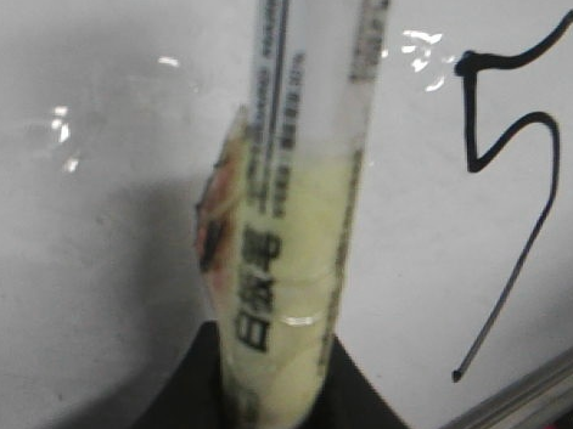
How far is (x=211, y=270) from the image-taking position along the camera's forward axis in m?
0.094

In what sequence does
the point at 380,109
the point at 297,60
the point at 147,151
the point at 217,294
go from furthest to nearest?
1. the point at 380,109
2. the point at 147,151
3. the point at 217,294
4. the point at 297,60

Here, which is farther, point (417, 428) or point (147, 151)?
point (417, 428)

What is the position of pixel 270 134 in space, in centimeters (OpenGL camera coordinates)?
(-0.2, 0.9, -6.8)

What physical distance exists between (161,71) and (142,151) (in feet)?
0.051

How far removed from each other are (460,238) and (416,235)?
0.055ft

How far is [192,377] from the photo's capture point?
90 mm

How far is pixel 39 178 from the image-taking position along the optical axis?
0.104 meters

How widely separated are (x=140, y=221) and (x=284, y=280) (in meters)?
0.050

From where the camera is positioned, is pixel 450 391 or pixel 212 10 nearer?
pixel 212 10

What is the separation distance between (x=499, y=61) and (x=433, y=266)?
0.057 meters

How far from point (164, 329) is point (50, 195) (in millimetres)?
37

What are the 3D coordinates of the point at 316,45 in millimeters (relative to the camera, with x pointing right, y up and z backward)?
(3, 18, -63)

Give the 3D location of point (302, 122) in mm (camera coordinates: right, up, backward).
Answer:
(2, 10, -66)

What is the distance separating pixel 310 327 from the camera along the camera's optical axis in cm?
7.9

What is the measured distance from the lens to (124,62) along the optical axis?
0.107m

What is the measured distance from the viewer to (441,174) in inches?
6.15

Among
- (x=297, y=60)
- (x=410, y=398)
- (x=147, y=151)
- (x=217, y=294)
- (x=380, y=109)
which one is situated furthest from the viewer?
(x=410, y=398)

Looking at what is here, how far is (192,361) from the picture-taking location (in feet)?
0.311

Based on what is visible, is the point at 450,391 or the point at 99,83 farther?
the point at 450,391

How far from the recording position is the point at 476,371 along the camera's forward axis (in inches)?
7.16

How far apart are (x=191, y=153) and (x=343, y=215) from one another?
53 millimetres

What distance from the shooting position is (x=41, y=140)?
103 mm
